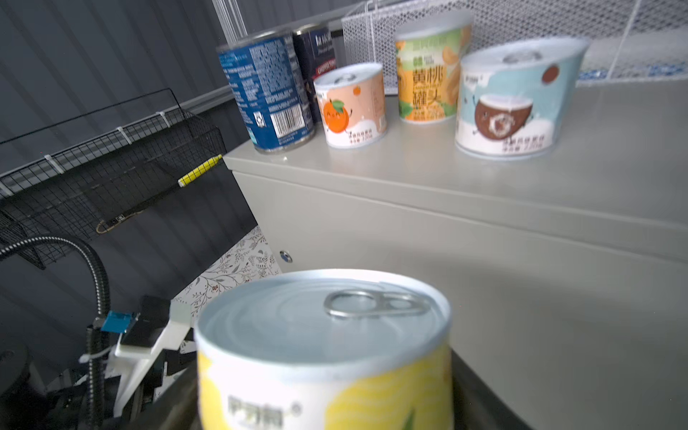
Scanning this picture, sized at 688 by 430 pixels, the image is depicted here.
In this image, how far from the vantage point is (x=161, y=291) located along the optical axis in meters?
0.67

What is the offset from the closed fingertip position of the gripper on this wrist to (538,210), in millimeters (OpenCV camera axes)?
(127, -50, 52)

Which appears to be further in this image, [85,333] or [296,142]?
[85,333]

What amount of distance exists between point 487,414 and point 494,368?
1.1 cm

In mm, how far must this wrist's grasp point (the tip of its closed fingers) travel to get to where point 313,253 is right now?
262

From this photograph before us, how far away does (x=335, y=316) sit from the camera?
84 mm

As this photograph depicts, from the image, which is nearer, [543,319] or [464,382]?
[464,382]

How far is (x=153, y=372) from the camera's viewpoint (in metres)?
0.25

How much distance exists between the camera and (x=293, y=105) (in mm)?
275

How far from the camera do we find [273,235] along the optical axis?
398 mm

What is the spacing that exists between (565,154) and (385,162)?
0.13 m

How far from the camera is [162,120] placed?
572 mm

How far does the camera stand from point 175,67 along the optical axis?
590 mm

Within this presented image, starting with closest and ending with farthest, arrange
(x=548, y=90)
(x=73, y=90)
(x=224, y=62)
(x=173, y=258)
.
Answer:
1. (x=548, y=90)
2. (x=224, y=62)
3. (x=73, y=90)
4. (x=173, y=258)

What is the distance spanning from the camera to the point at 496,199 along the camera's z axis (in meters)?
0.16

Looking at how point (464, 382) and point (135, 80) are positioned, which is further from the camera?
point (135, 80)

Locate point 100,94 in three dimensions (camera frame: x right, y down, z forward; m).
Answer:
(-0.477, -0.223, 0.499)

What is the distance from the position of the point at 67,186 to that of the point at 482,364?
711 millimetres

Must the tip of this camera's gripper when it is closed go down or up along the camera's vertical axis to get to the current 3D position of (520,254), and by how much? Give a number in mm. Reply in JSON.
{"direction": "up", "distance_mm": 21}

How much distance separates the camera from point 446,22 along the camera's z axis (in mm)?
220

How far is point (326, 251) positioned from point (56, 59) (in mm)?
601

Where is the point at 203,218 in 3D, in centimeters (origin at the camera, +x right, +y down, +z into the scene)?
(-38.4, 2.6, 72.4)

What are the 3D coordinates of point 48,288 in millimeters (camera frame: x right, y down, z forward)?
(-590, 156, 502)

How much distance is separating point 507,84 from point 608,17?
20.8cm

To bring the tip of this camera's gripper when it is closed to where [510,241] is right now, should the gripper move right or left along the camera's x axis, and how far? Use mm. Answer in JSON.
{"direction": "right", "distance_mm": 126}

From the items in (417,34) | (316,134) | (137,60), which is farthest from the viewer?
(137,60)

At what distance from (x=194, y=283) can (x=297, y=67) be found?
62.3 cm
